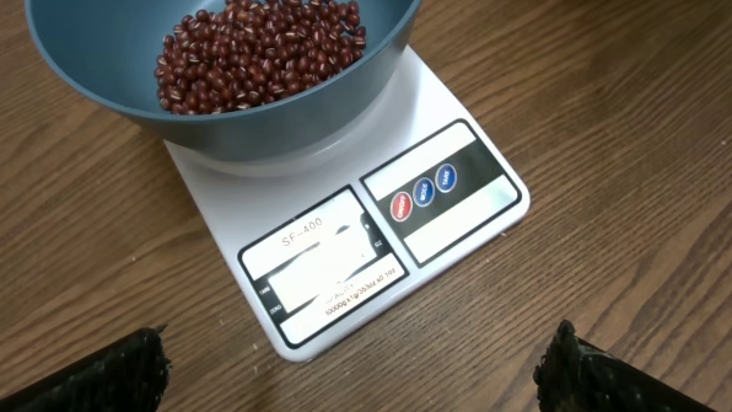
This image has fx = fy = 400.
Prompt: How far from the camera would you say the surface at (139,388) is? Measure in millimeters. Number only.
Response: 84

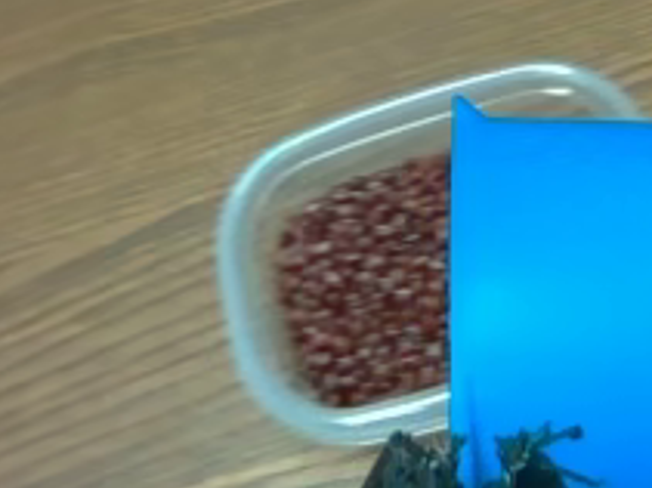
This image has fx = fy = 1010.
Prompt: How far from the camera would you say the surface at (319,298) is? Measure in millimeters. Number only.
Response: 379

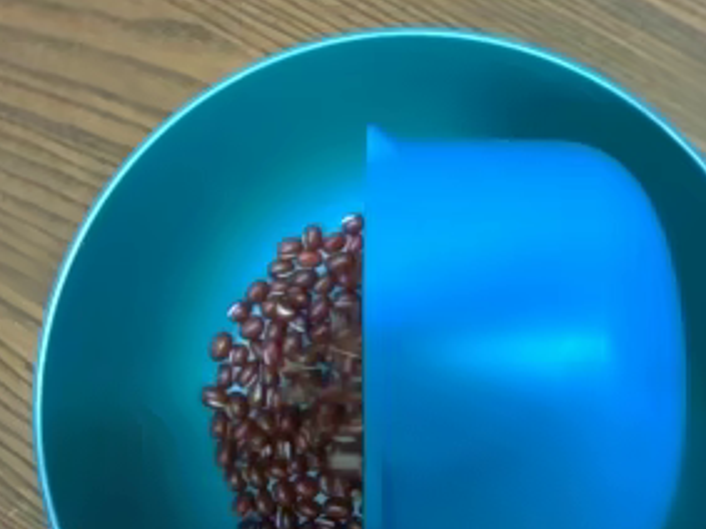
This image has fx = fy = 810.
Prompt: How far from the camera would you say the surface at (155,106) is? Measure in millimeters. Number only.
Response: 307

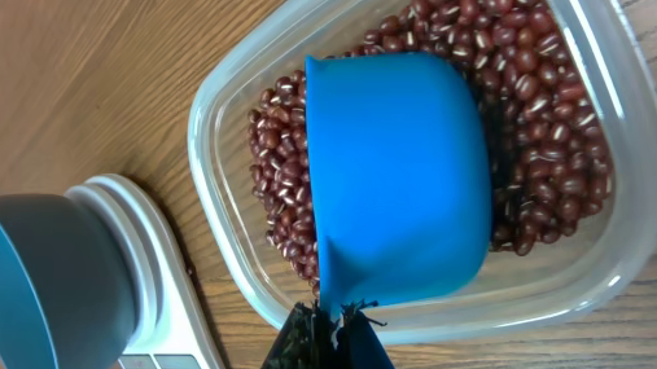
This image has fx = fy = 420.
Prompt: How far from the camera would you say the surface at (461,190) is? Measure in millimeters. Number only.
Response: 112

